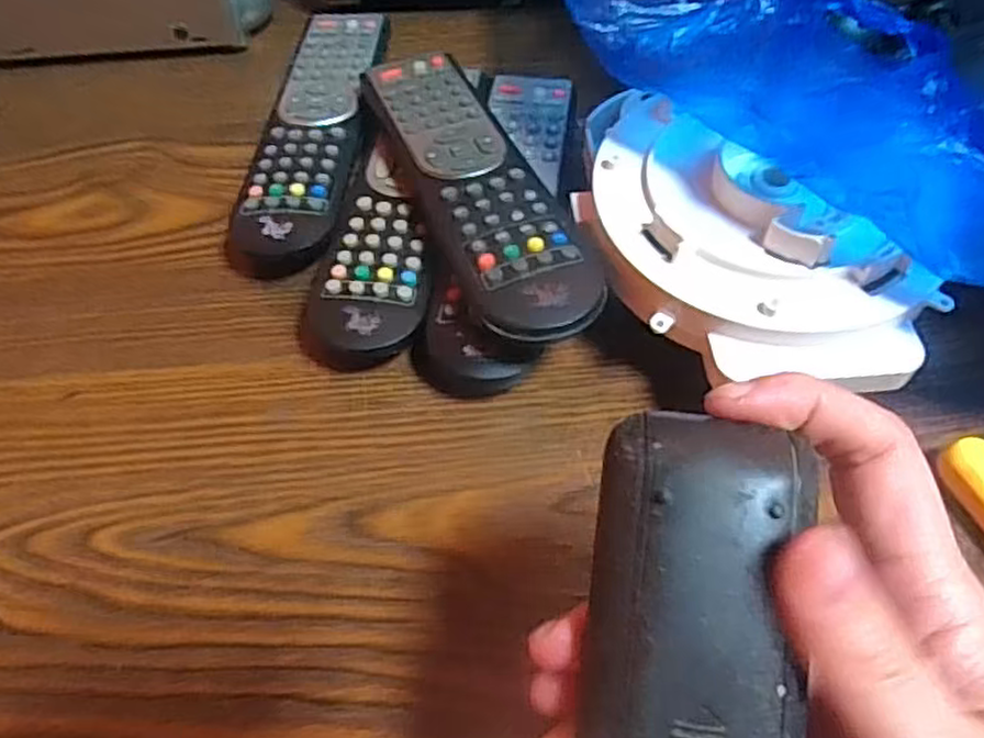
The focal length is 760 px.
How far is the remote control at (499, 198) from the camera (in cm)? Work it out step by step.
Edge pixels: (414, 56), (561, 338)
Actual size across the line of sight ≈ 13.9 cm
Size in pixels = √((561 − 414)² + (338 − 56)²) = 318 px
Depth = focal length × actual size ÷ size in pixels = 760 × 13.9 ÷ 318 = 33.2 cm
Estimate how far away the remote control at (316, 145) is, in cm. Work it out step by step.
Edge pixels: (363, 13), (260, 278)
Actual size across the line of sight ≈ 14.9 cm
Size in pixels = √((363 − 260)² + (278 − 13)²) = 284 px
Depth = focal length × actual size ÷ size in pixels = 760 × 14.9 ÷ 284 = 39.9 cm
